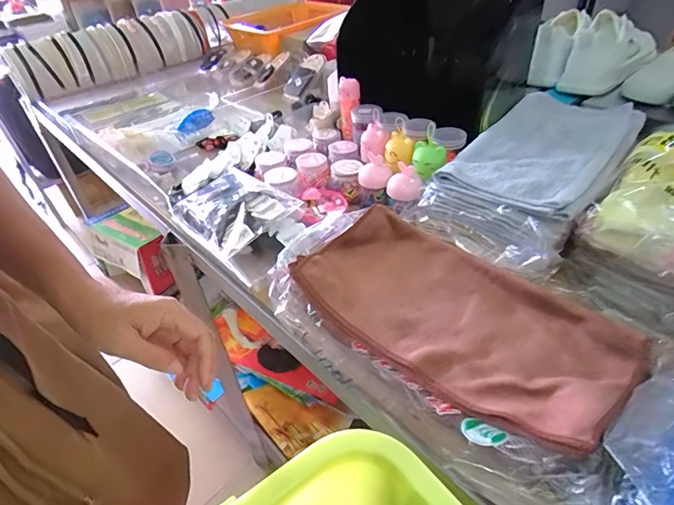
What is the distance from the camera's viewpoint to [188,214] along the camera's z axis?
0.642 m

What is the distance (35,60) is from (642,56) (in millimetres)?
1373

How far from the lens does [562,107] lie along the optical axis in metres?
0.685

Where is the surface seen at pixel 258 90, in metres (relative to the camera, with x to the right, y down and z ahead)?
(-0.220, -0.454, 1.155)

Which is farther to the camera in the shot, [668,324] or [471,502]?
[668,324]

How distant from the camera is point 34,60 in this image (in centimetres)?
106.9

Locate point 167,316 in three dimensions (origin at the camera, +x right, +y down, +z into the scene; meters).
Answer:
(-0.143, 0.054, 0.348)

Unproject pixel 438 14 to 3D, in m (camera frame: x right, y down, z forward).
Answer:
(0.193, -0.455, 0.785)

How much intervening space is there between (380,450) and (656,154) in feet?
1.479

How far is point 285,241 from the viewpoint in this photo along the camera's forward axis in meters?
0.594

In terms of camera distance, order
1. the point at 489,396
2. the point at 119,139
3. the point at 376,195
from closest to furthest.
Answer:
the point at 489,396 → the point at 376,195 → the point at 119,139

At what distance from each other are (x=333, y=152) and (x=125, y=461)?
1.803ft

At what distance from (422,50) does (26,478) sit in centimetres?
92.9

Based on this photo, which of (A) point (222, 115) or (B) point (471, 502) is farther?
(A) point (222, 115)

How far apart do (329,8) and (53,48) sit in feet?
2.969

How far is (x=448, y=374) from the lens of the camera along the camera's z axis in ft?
1.292

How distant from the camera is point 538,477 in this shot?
30.6 centimetres

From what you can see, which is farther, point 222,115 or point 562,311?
point 222,115

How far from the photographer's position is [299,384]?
1.010 meters

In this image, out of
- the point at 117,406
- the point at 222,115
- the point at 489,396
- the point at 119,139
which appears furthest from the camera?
the point at 222,115

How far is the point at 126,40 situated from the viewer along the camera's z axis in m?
1.190

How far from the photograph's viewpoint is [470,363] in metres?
0.402

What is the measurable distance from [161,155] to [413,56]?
1.892ft
